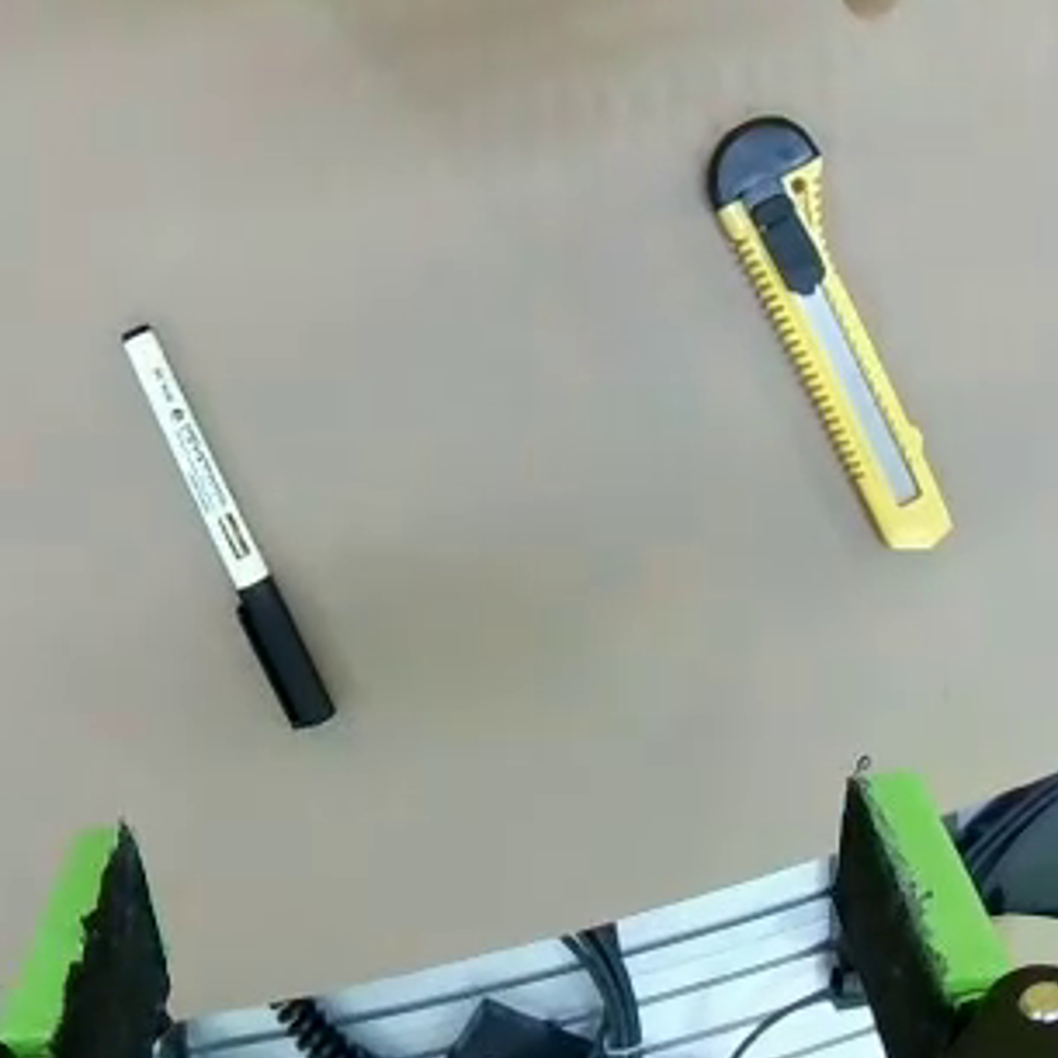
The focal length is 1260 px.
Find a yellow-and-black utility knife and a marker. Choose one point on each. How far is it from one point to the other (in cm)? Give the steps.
Yellow-and-black utility knife: at (764, 171), depth ≈ 37.0 cm
Marker: at (265, 622), depth ≈ 38.9 cm
Offset in the image plane ≈ 20.8 cm
Depth offset = 38.9 - 37.0 = 1.9 cm
Total distance = √(offset in the image plane² + depth offset²) = √(20.8² + 1.9²) = 20.9 cm
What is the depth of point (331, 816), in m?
0.405
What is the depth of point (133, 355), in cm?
38.3
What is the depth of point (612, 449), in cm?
38.9
